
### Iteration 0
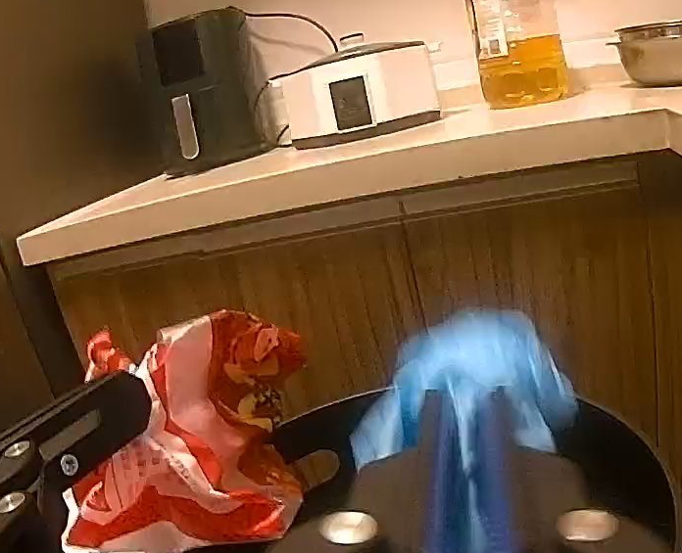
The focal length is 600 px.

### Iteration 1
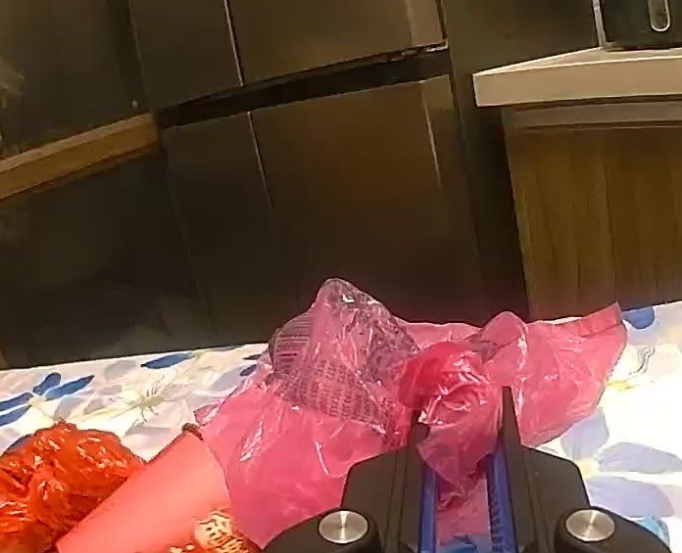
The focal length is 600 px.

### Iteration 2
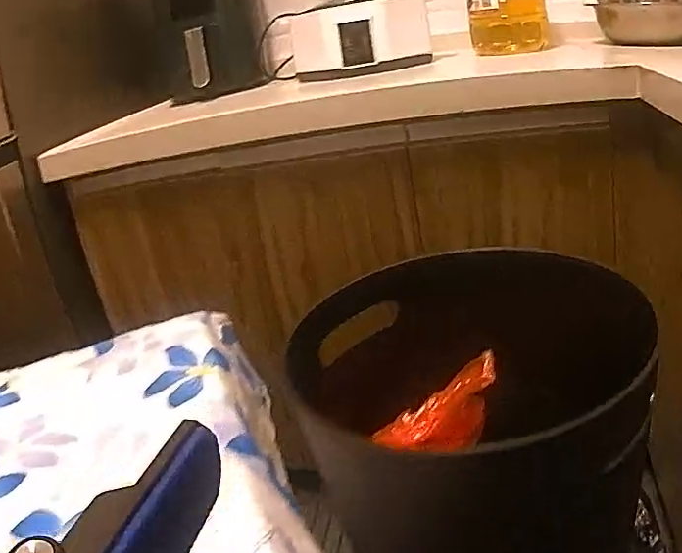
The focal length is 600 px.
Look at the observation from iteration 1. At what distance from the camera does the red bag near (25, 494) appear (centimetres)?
26.2 centimetres

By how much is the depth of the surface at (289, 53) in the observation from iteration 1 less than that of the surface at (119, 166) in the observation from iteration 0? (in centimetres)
31.7 centimetres

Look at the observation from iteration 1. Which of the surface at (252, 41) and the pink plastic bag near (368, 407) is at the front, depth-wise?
the pink plastic bag near (368, 407)

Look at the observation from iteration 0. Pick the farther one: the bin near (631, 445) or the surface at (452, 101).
the surface at (452, 101)

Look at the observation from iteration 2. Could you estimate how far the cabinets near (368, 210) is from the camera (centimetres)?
90.2 centimetres

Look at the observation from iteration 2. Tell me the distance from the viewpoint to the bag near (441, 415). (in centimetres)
39.0 centimetres

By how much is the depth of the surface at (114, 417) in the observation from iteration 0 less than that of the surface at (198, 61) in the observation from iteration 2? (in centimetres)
96.5 centimetres

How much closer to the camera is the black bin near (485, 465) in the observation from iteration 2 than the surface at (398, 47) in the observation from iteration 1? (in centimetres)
50.0 centimetres

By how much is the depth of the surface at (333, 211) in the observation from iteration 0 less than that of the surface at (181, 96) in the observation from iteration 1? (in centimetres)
34.9 centimetres

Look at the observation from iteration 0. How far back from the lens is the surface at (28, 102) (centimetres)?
95.0 centimetres

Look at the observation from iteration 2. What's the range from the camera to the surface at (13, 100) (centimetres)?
89.4 centimetres

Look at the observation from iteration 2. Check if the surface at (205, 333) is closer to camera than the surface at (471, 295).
no

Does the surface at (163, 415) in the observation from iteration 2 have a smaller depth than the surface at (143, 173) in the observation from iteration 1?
yes

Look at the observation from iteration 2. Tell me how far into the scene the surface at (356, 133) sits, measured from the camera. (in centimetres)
85.7 centimetres

